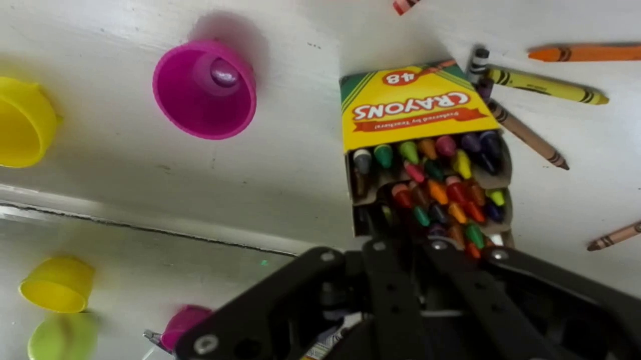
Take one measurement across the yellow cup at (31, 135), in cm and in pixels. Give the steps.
True size ≈ 5.5 cm
Opposite edges: (31, 82), (31, 165)
Size in pixels = 165 - 82 = 83 px
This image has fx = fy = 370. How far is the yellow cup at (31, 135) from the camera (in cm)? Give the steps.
Depth = focal length * true size / size in pixels = 370 * 5.5 / 83 = 24.5 cm
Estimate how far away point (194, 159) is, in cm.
28.4
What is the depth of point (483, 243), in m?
0.173
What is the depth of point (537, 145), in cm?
26.5
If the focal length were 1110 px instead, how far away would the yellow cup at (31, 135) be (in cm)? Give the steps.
Depth = focal length * true size / size in pixels = 1110 * 5.5 / 83 = 73.6 cm
